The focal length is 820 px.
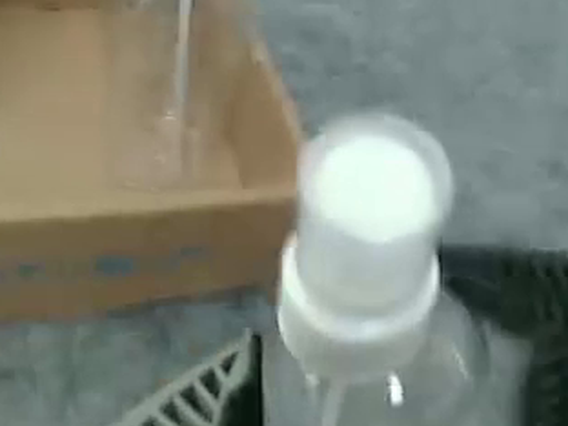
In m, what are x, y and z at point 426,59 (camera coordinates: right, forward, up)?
(0.075, 0.428, 0.081)

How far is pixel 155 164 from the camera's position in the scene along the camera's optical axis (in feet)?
1.165

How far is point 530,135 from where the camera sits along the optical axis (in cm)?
41.2

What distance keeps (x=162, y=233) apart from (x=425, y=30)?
0.742ft

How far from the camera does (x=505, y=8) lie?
1.536 ft

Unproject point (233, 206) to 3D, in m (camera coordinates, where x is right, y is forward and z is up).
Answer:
(-0.017, 0.276, 0.002)

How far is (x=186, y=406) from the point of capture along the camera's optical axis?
0.111 m

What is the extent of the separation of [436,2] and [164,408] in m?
0.386

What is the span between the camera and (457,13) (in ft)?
1.488

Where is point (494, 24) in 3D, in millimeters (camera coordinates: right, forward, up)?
(118, 457, 106)

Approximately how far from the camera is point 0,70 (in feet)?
1.245

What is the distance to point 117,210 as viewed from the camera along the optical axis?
0.264m

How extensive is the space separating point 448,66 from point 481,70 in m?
0.019

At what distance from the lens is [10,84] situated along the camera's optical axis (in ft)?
1.232

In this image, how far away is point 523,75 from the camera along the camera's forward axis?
1.429 feet
